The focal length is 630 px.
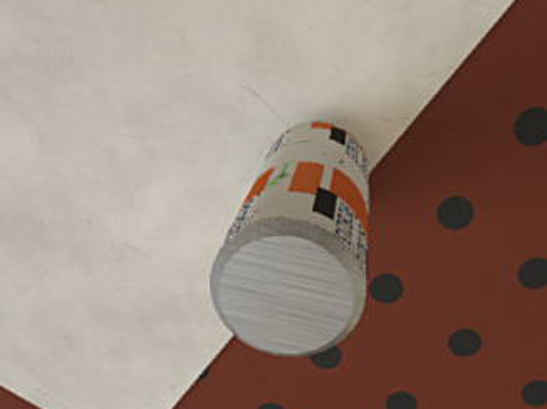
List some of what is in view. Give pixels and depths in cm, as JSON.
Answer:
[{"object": "can", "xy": [297, 245], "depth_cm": 20.0}]

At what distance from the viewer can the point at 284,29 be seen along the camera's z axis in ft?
1.01

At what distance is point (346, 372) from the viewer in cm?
37.9

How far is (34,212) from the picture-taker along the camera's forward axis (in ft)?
1.20

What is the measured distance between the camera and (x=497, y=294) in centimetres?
34.5

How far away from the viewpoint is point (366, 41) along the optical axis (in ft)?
1.00
